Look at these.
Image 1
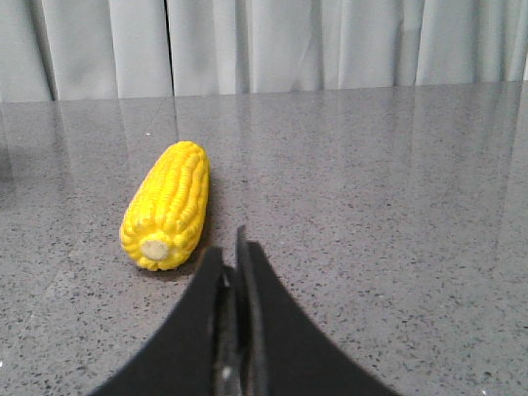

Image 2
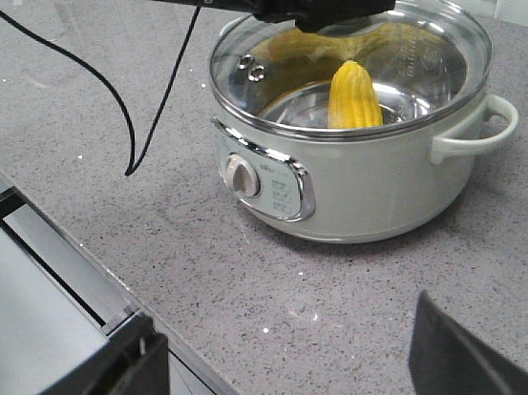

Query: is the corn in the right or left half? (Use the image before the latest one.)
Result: left
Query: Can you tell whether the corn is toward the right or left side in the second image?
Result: right
